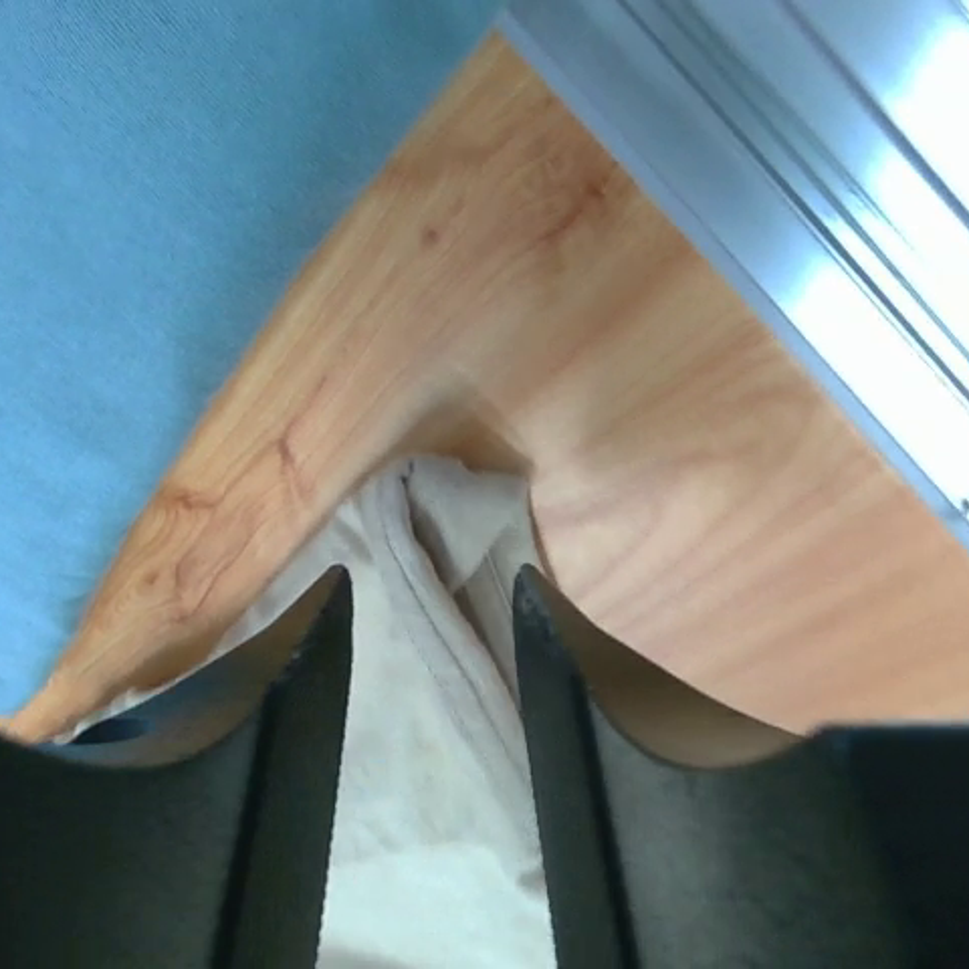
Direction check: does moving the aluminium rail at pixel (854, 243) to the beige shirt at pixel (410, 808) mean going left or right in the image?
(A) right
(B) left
B
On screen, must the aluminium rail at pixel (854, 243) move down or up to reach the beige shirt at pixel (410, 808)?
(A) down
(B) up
A
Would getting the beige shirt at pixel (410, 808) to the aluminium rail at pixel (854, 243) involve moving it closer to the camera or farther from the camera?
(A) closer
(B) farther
A
